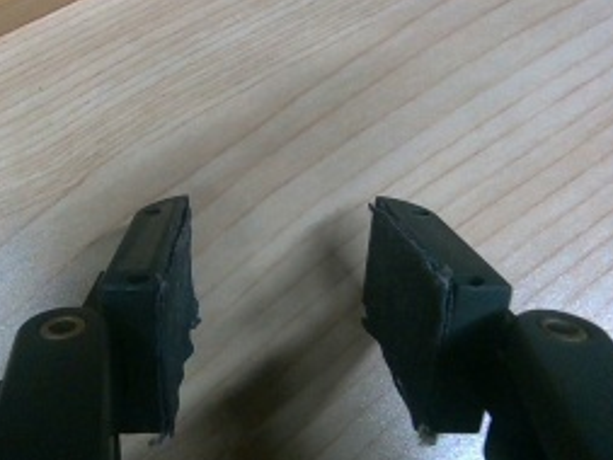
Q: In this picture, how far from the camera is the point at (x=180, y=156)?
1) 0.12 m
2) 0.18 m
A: 1) 0.12 m
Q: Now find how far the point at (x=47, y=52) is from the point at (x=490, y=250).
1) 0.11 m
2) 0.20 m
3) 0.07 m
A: 1) 0.11 m
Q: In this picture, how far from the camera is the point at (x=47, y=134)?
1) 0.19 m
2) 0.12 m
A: 2) 0.12 m
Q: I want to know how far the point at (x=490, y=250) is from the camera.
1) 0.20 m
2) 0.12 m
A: 2) 0.12 m
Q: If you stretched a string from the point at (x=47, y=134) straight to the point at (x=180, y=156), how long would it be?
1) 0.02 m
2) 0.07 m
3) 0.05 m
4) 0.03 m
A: 4) 0.03 m
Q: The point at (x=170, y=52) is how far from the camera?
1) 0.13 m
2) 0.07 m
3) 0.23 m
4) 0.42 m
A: 1) 0.13 m
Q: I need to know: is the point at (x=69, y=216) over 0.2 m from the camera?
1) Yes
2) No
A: 2) No
